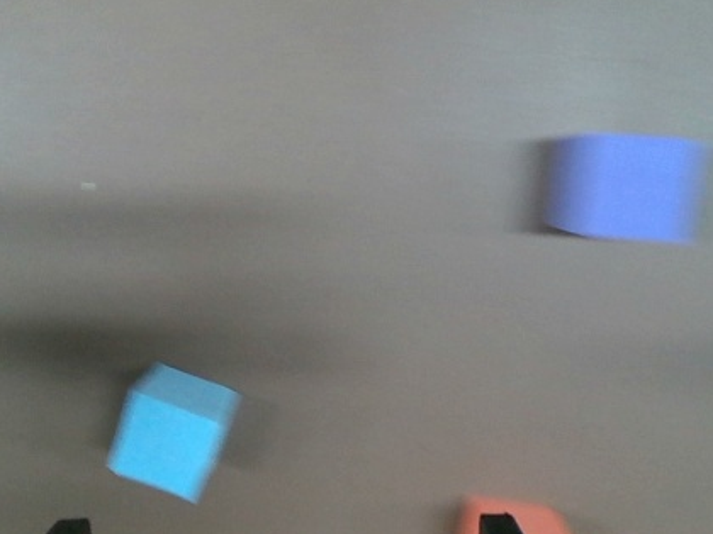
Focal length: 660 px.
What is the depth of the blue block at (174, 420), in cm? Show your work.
Real size ≈ 8.0 cm
Endpoints: (151, 486), (191, 376)
Apparent size = sqrt((191 - 151)^2 + (486 - 376)^2) = 117 px
Distance from the camera = focal length * real size / apparent size = 660 * 8.0 / 117 = 45.1 cm
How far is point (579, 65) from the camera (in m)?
0.42
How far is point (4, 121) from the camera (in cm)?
44.9
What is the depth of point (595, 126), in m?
0.43
